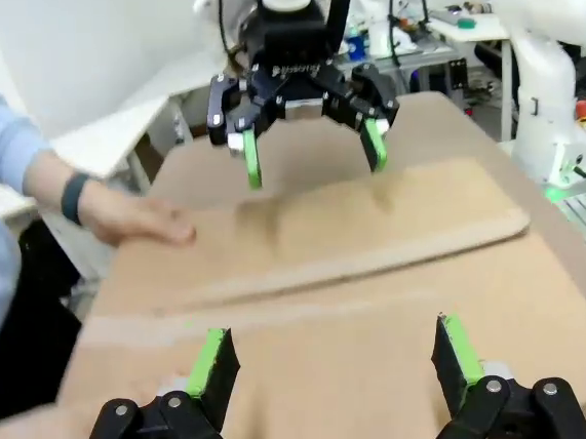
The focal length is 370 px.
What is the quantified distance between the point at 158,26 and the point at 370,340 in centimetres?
314.7

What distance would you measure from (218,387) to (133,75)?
2.934 m

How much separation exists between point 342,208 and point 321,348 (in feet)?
0.409

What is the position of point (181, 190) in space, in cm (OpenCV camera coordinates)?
(-18.9, -5.0, 60.8)

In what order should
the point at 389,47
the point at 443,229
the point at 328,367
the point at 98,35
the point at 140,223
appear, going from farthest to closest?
the point at 98,35 → the point at 389,47 → the point at 140,223 → the point at 443,229 → the point at 328,367

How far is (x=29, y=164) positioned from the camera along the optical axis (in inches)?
13.50

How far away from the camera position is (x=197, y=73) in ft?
5.811

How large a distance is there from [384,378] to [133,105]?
1797mm

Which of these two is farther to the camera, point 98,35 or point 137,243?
point 98,35

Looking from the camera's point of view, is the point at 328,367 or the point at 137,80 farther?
the point at 137,80

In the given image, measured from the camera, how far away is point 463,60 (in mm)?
1461

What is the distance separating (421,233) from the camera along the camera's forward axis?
0.245 metres

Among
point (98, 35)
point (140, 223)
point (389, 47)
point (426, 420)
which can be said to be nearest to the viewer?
point (426, 420)

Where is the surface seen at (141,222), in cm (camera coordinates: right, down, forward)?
(-13.8, 0.2, 31.8)

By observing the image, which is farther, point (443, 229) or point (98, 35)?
point (98, 35)

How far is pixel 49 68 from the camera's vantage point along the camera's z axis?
1702 mm

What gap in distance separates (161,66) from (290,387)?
3.181 metres

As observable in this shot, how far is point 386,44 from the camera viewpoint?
4.871 ft

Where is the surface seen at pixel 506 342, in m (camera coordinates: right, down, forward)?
(0.113, 0.065, 0.166)

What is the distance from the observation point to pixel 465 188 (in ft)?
0.894

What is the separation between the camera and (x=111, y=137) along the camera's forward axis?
3.325ft

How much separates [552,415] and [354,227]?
20.4cm

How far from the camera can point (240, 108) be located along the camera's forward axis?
0.853 feet
